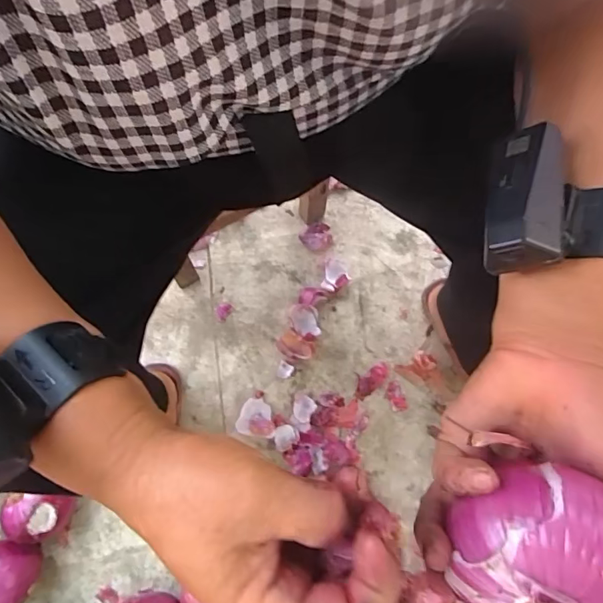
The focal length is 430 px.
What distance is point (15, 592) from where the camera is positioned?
1.680ft

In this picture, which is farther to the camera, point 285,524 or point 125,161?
point 125,161

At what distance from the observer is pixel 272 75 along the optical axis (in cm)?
24.8

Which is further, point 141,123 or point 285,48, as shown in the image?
point 285,48

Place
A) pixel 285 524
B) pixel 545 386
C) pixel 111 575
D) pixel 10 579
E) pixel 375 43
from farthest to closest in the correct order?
pixel 111 575
pixel 10 579
pixel 375 43
pixel 545 386
pixel 285 524

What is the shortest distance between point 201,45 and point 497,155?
6.02 inches

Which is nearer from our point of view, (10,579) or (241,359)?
(10,579)

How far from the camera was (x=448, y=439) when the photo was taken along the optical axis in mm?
227

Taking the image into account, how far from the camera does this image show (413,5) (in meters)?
0.23

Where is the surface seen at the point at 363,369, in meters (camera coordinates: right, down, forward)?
(0.101, 0.117, 0.713)

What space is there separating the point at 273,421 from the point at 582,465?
51.8 cm

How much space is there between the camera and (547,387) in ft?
0.69

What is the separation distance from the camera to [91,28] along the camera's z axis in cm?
17.7

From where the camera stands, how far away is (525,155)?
0.22 meters

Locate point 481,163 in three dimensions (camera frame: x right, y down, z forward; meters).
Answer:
(0.246, -0.184, 0.633)

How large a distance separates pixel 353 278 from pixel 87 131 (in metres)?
0.58

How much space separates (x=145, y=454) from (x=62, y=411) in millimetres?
41

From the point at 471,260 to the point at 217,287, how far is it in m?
0.41

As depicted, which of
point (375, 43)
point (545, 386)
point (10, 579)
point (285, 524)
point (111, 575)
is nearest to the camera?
point (285, 524)

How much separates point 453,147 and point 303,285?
30.4 centimetres

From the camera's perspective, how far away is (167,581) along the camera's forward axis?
585 millimetres

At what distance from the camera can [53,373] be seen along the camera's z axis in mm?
178

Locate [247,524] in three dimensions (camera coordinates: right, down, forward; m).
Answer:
(-0.020, 0.082, 0.149)
